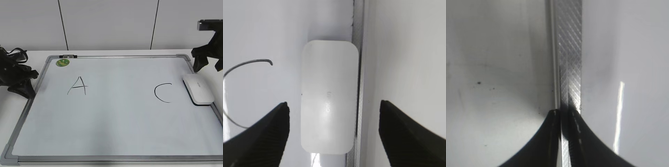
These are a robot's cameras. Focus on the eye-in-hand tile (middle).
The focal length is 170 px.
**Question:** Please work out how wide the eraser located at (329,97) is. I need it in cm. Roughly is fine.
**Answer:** about 7 centimetres

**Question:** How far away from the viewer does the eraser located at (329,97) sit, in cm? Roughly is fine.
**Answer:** about 21 centimetres

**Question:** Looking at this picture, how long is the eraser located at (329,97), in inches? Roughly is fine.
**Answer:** about 5 inches

